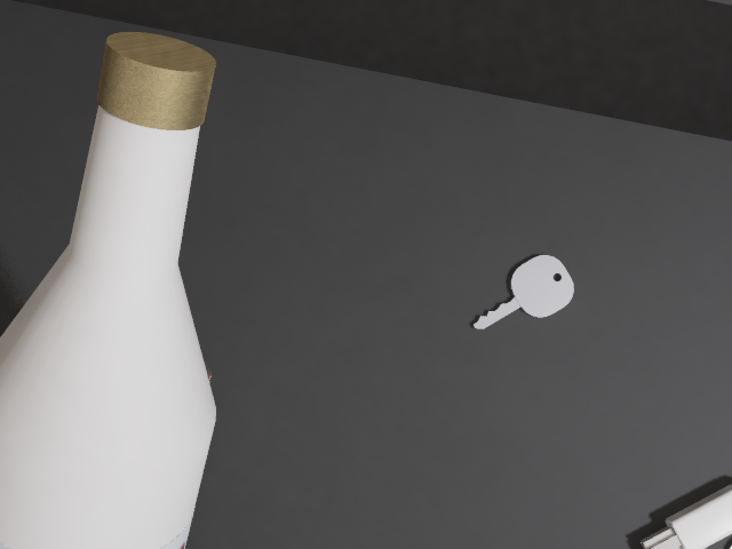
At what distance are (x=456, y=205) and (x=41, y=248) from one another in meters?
0.198

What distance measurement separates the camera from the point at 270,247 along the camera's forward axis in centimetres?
53.6

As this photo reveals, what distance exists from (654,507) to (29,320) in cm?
31.3

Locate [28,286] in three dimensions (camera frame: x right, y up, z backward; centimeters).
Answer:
(-15.9, -0.6, -53.6)

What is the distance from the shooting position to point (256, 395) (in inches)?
20.84

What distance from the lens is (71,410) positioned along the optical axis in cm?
32.5

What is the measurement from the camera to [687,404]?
1.724ft

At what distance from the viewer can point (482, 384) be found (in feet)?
1.732

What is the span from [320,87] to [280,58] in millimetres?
24

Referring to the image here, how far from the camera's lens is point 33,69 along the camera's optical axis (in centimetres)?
54.6

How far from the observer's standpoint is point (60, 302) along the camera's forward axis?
0.328 metres

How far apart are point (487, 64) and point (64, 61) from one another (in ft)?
0.673

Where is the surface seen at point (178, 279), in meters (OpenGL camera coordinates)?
(-0.056, -0.002, -0.341)

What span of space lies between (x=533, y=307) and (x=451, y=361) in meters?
0.046

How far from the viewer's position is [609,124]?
0.538 meters

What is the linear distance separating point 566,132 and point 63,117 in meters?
0.241

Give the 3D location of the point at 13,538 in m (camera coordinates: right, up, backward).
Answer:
(-0.106, -0.079, -0.340)

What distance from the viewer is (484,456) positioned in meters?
0.525
